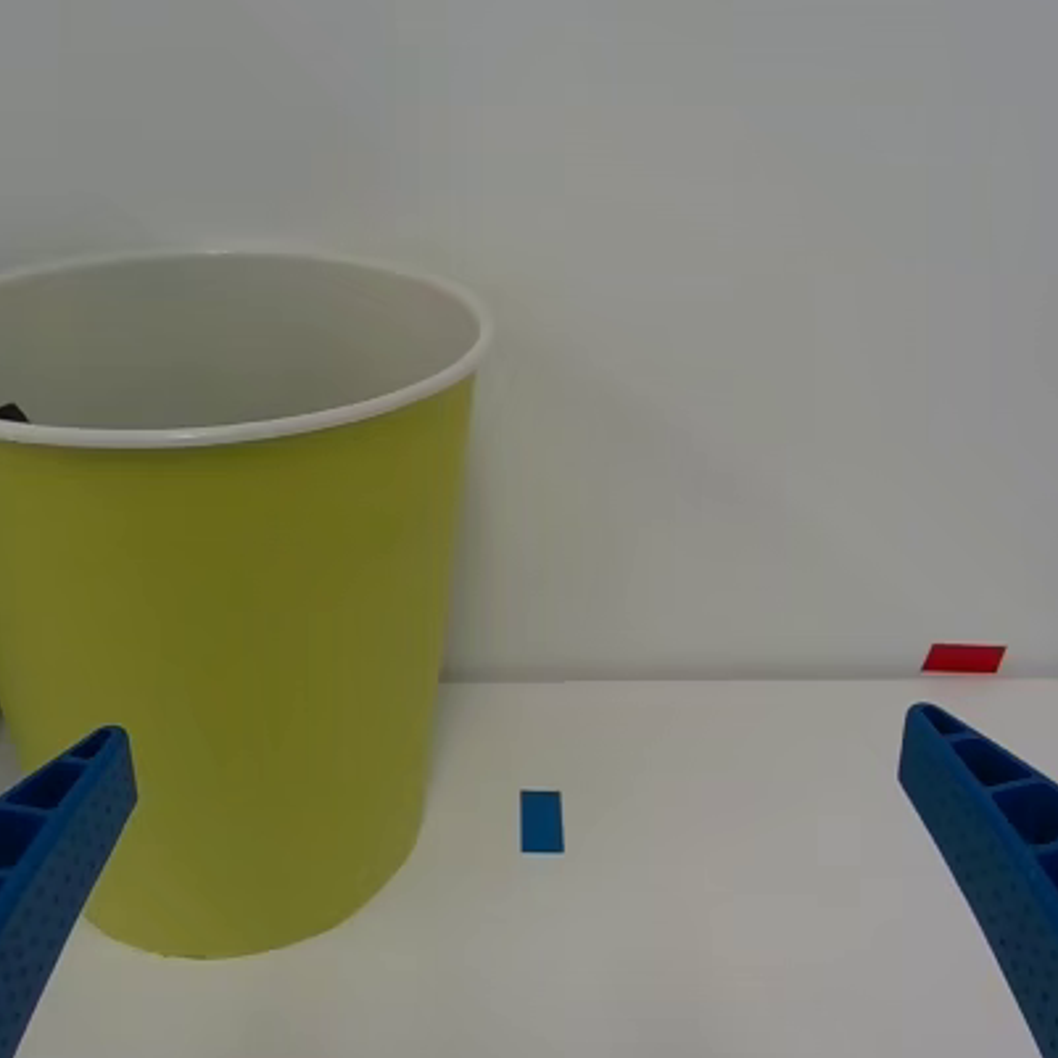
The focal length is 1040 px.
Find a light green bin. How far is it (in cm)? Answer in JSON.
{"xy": [209, 658], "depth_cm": 32.2}
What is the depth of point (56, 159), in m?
0.43
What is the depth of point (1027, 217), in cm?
46.3
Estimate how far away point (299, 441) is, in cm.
29.0
